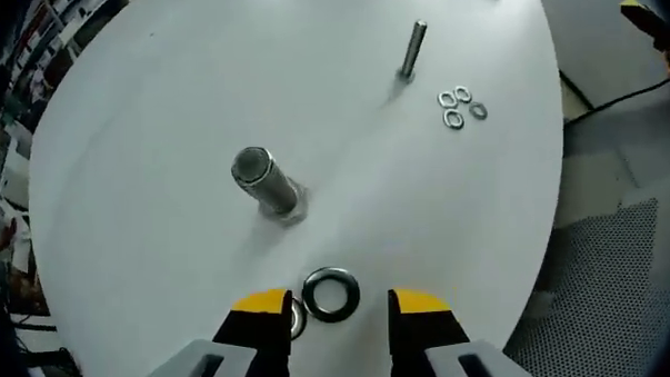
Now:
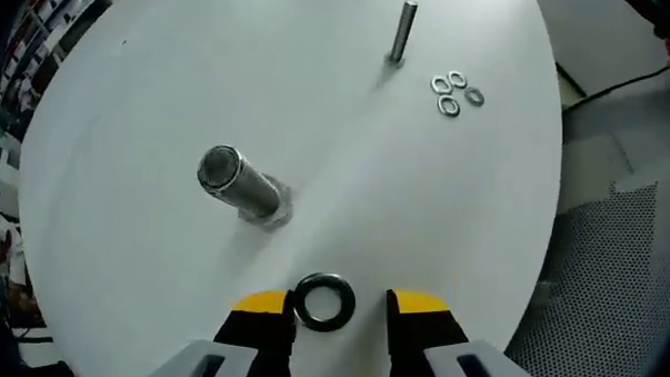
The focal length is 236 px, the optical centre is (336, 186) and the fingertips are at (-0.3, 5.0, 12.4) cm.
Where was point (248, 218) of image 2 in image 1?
[267, 213]
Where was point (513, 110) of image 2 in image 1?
[516, 124]
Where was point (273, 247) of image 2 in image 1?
[287, 243]
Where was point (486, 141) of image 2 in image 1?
[488, 153]
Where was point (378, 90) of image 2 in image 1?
[389, 103]
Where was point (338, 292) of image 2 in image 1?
[345, 286]
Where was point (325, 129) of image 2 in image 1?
[339, 137]
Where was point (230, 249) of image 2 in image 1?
[246, 244]
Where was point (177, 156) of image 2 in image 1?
[193, 154]
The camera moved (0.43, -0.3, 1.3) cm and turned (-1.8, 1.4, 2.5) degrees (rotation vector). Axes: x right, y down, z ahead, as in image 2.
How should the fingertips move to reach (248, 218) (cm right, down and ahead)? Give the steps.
Match in image 1: (267, 213)
Lens distortion: too large to triangulate
Depth ≈ 13.4 cm
Right of the camera ≈ -5.3 cm
Down from the camera ≈ 1.9 cm
From the fingertips = (right, down, depth) − fingertips = (-5.3, 1.9, 13.4) − (-0.3, 5.0, 12.4) = (-5.0, -3.1, 1.0) cm
Between the fingers? no
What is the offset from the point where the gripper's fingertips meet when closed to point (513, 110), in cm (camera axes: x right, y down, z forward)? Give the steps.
Match in image 1: (516, 124)
Lens distortion: too large to triangulate
Depth ≈ 16.5 cm
Right of the camera ≈ 16.5 cm
Down from the camera ≈ -7.1 cm
From the fingertips = (right, down, depth) − fingertips = (16.5, -7.1, 16.5) − (-0.3, 5.0, 12.4) = (16.8, -12.1, 4.1) cm
Between the fingers? no
